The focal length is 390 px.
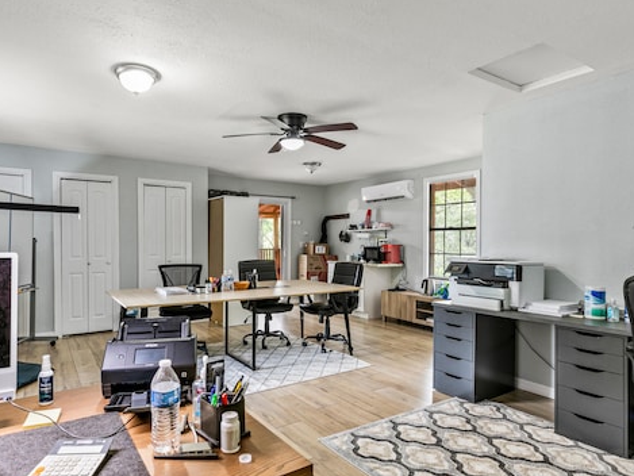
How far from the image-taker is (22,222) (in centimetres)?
428

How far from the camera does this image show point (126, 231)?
529 centimetres

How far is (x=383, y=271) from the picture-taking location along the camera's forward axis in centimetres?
654

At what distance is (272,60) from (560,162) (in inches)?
95.2

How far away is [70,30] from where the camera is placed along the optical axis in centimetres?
212

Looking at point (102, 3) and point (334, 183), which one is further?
point (334, 183)

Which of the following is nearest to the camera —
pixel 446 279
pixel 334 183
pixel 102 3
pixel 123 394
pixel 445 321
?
pixel 123 394

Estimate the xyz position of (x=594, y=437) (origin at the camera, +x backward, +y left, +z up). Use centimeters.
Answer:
(-257, -166, -122)

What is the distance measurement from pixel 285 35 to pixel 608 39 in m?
1.90

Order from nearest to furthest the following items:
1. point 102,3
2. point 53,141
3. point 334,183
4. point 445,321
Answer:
point 102,3
point 445,321
point 53,141
point 334,183

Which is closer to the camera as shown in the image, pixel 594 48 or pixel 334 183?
pixel 594 48

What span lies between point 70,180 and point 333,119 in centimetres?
353

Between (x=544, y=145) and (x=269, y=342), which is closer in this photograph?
(x=544, y=145)

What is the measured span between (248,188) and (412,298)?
339 cm

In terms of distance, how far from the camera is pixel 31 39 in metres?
2.19

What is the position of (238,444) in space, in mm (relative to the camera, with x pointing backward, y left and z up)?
(-1006, 209, -544)

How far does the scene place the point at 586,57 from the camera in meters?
2.78

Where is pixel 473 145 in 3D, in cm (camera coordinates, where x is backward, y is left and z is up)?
(-502, -185, 111)

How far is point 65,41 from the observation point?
7.31 ft

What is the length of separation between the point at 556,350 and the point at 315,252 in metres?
5.16

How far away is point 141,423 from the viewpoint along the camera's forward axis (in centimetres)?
111

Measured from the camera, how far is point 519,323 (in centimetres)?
360

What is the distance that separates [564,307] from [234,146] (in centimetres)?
367
